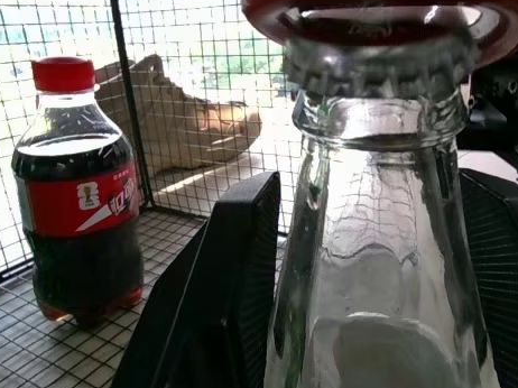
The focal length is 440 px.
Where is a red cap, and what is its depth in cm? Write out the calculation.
Position in the image: (56, 74)
Edges: (61, 56), (65, 92)
Size in the image = sqrt((65 - 61)**2 + (92 - 56)**2) = 36 px
True size ~ 1.9 cm
Distance = focal length * true size / size in the image = 440 * 1.9 / 36 = 23.2 cm
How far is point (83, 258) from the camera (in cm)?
24.1
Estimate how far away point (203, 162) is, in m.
0.51
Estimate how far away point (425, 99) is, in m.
0.08
